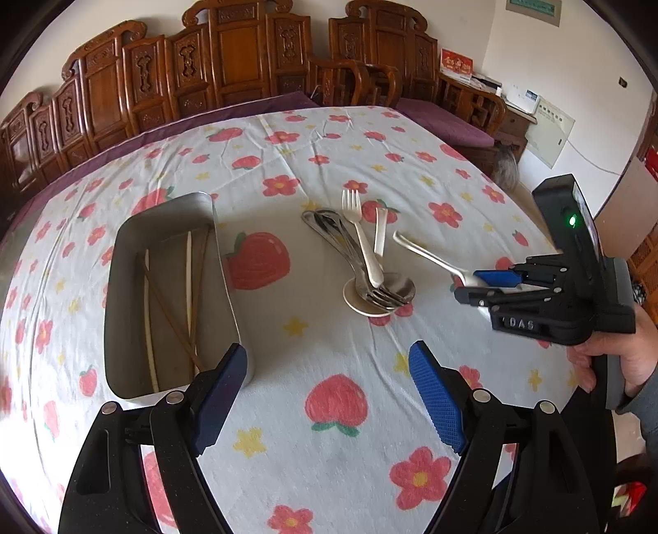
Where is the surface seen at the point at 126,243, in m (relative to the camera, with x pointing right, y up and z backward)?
(-0.231, 0.041, -0.219)

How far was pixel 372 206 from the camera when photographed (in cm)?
32.8

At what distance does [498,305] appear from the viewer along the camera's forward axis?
0.539ft

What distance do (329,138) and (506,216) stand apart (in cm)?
36.7

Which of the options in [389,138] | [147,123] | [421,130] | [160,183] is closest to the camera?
[160,183]

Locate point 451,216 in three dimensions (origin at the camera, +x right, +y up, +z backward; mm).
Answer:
(181, 93, -333)

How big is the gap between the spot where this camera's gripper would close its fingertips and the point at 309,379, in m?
0.083

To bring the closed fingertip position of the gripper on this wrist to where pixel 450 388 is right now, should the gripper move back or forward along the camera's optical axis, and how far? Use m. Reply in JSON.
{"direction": "back", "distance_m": 0.051}

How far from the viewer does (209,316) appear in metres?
0.221

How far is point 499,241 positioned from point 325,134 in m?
0.383

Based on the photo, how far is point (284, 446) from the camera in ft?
0.535

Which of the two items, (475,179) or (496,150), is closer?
(475,179)

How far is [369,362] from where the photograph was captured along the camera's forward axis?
209 millimetres

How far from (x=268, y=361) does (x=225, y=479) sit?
112 mm

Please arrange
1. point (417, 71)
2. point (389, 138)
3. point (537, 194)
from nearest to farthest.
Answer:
point (537, 194) → point (389, 138) → point (417, 71)

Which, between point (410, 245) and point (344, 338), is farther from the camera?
point (410, 245)

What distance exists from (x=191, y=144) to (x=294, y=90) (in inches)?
33.62

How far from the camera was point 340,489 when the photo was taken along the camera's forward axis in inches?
5.68

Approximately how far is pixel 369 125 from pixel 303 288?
474mm

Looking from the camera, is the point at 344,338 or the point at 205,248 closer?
the point at 344,338

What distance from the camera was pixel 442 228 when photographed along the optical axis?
31.6cm

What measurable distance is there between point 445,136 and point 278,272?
940 millimetres

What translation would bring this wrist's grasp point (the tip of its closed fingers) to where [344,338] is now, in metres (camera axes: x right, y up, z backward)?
(0.014, -0.017, -0.090)

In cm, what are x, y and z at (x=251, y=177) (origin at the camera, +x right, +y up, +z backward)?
(-11.8, 15.7, -35.4)

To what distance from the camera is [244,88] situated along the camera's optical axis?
891 mm

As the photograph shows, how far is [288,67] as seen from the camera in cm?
88.2

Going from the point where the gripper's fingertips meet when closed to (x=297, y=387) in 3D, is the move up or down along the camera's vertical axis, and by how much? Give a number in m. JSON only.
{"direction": "down", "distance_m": 0.053}
